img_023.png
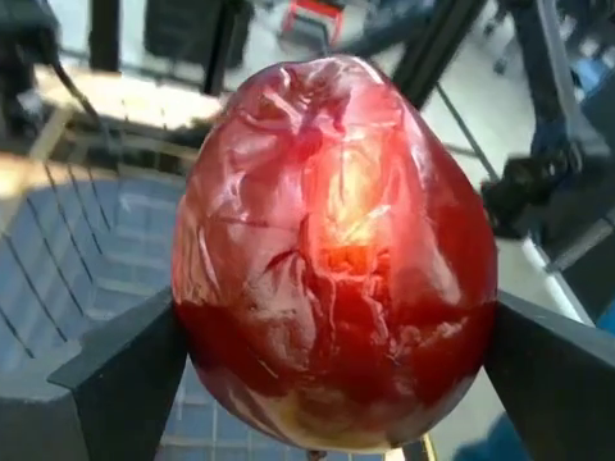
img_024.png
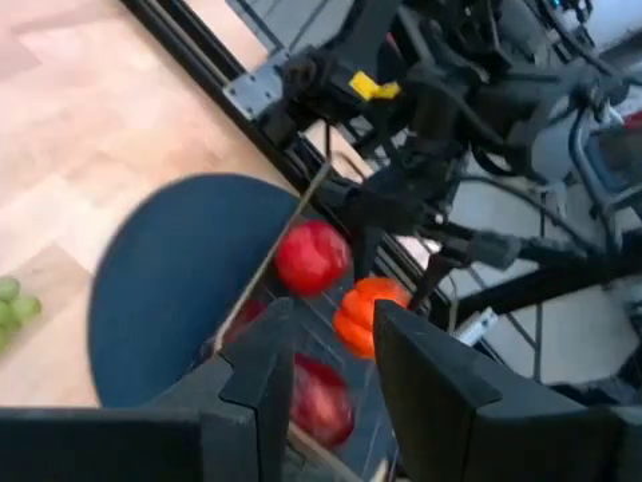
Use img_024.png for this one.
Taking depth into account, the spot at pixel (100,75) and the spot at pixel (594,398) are 29.9 inches apart.
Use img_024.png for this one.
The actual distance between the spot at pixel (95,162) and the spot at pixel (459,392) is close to 16.8 inches.
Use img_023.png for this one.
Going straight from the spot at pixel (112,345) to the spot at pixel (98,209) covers 13.3 inches.
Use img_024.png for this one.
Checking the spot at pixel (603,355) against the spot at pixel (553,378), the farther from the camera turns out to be the spot at pixel (603,355).
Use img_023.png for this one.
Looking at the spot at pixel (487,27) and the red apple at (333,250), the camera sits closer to the red apple at (333,250).
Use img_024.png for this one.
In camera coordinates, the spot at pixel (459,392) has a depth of 2.5 inches.
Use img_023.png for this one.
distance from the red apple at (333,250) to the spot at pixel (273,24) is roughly 125.1 inches
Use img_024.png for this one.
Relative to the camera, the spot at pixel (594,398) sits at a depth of 24.8 inches.
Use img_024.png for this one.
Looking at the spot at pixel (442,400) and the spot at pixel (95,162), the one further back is the spot at pixel (95,162).
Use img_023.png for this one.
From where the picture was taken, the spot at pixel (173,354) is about 3.6 inches away.
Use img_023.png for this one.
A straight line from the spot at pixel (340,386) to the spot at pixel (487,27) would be 231.3 inches long.
